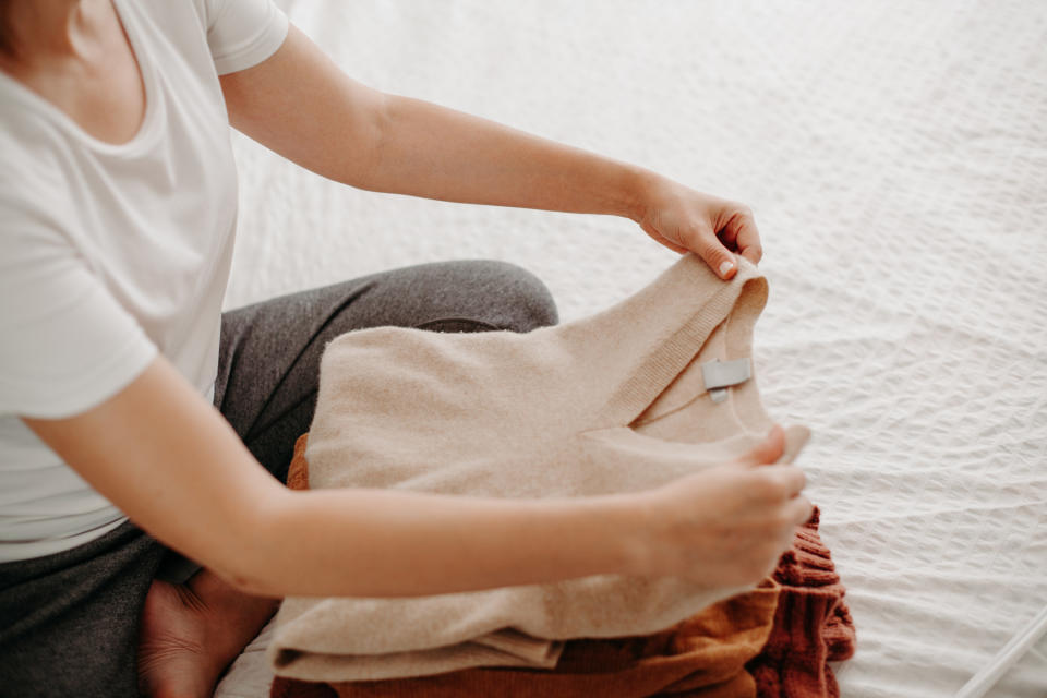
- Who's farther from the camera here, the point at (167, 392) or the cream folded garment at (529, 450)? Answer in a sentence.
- The cream folded garment at (529, 450) is the more distant one.
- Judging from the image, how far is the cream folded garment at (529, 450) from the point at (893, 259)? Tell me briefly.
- I'd say 50.3cm.
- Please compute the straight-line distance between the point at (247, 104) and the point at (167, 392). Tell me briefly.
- Roughly 35.0cm.
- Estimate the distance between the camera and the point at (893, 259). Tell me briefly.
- Depth: 109.1cm.
